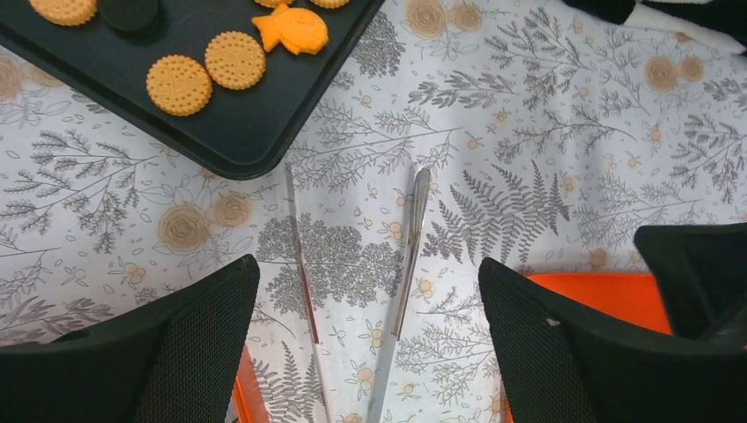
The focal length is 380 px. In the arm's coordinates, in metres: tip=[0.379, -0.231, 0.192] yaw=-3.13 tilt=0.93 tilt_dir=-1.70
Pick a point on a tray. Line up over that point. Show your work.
Tray: at (265, 115)
Spot straight below the gripper: (332, 247)
Error right in the picture ≈ -0.059 m
Error up in the picture ≈ 0.113 m
Picture right, in the arm's axes = (cos(yaw), sin(yaw)) = (cos(-3.13), sin(-3.13)) = (-1.000, -0.012)
Picture up, in the arm's axes = (-sin(yaw), cos(yaw)) = (0.012, -1.000)
Move = error right × picture right + error up × picture up = -0.059 × (-1.000, -0.012) + 0.113 × (0.012, -1.000) = (0.060, -0.112) m
New position = tip + move = (0.379, -0.231) + (0.060, -0.112) = (0.439, -0.343) m
Distance to move = √(0.060² + (-0.112)²) = 0.127 m
Already lined up (within 0.02 m)? 0.127 ≥ 0.02, so no
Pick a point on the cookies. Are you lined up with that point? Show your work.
Cookies: at (180, 85)
Spot straight below the gripper: (332, 247)
Error right in the picture ≈ -0.124 m
Error up in the picture ≈ 0.130 m
Picture right, in the arm's axes = (cos(yaw), sin(yaw)) = (cos(-3.13), sin(-3.13)) = (-1.000, -0.012)
Picture up, in the arm's axes = (-sin(yaw), cos(yaw)) = (0.012, -1.000)
Move = error right × picture right + error up × picture up = -0.124 × (-1.000, -0.012) + 0.130 × (0.012, -1.000) = (0.126, -0.129) m
New position = tip + move = (0.379, -0.231) + (0.126, -0.129) = (0.505, -0.360) m
Distance to move = √(0.126² + (-0.129)²) = 0.180 m
Lined up (within 0.02 m)? 0.180 ≥ 0.02, so no
